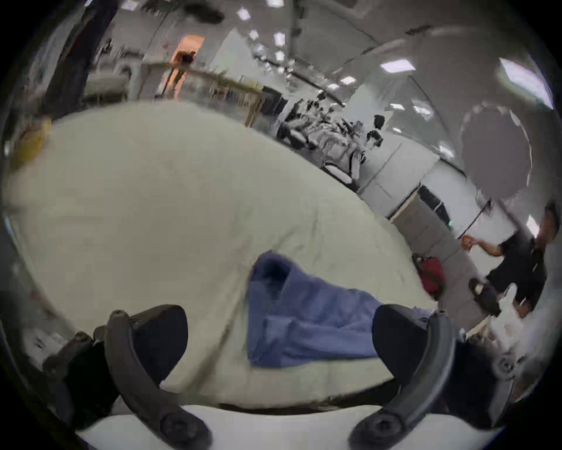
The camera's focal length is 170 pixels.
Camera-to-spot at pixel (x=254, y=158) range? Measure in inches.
21.8 inches
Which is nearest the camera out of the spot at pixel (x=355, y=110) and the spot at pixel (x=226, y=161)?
The spot at pixel (x=226, y=161)
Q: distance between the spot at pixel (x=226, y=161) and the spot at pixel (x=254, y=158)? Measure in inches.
6.0 inches
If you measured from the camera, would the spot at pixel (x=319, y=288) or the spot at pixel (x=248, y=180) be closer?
The spot at pixel (x=319, y=288)
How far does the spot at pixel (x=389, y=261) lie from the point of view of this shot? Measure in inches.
22.8 inches
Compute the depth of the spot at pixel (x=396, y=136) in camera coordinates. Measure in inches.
110.3 inches
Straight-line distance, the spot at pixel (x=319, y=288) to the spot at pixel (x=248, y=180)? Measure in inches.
11.9 inches
